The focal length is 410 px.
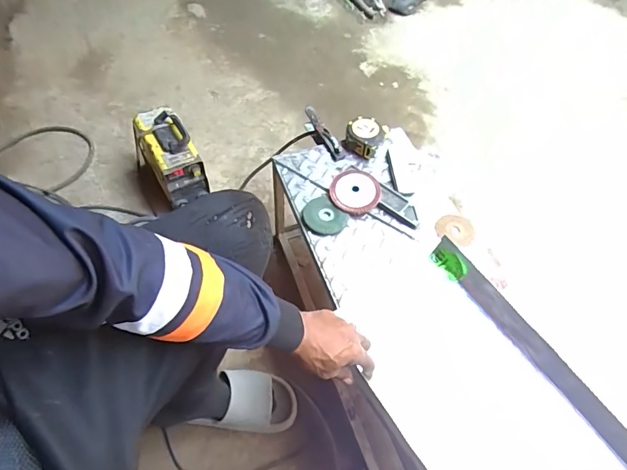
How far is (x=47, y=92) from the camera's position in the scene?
4.255ft

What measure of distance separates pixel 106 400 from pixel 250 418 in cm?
48.7

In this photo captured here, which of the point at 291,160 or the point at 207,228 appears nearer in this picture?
the point at 207,228

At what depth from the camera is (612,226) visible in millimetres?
1294

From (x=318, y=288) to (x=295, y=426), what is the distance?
33.8cm

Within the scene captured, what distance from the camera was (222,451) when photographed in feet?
2.753

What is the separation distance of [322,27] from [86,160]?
977mm

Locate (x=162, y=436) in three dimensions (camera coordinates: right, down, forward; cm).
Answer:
(-30.6, 40.9, 84.0)

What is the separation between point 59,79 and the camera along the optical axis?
1.346m

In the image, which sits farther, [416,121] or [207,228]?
[416,121]

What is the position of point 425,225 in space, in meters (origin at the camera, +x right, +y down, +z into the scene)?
(0.215, -0.019, 0.794)

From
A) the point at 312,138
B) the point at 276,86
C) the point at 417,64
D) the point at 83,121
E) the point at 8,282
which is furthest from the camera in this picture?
the point at 417,64

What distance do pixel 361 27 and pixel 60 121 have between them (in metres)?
1.167

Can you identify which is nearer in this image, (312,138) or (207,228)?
(207,228)

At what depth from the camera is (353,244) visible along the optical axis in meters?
0.755

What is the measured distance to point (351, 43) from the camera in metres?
1.590

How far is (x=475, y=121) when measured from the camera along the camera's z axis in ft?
4.575

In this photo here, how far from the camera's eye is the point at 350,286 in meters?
0.711

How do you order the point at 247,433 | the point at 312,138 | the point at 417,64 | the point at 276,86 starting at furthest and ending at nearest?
the point at 417,64 > the point at 276,86 > the point at 312,138 > the point at 247,433

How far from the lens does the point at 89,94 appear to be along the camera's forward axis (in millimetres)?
1329

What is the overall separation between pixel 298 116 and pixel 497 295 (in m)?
0.889

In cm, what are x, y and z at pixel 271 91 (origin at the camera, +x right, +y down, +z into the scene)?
(-14.0, -48.3, 140.1)

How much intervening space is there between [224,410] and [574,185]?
1270 millimetres
